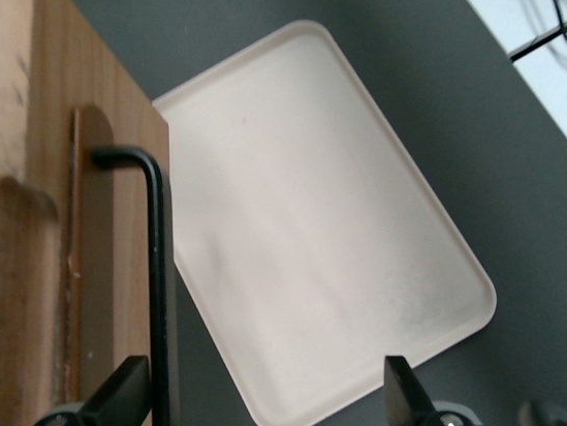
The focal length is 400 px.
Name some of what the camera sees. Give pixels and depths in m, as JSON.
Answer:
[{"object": "handle bar", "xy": [156, 287], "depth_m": 0.146}]

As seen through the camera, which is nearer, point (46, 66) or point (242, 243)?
point (46, 66)

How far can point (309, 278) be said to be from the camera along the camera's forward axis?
411mm

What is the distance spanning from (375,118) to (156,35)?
277mm

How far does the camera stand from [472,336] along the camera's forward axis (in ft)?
1.26

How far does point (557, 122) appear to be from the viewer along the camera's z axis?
0.42 m

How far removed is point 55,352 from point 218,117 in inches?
13.98

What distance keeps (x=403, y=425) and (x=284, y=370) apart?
304mm

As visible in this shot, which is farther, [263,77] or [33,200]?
[263,77]

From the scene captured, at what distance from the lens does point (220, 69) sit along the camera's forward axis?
0.46m

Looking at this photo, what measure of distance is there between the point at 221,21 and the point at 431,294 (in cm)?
38.8

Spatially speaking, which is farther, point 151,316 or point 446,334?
point 446,334

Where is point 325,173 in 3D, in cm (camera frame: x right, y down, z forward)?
(4.6, -4.3, 43.1)

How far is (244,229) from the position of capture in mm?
427

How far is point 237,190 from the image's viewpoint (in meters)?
0.44

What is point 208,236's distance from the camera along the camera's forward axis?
430 mm

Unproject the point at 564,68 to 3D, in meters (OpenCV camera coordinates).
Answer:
(0.307, -0.158, 0.433)

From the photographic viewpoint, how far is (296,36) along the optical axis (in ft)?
1.52
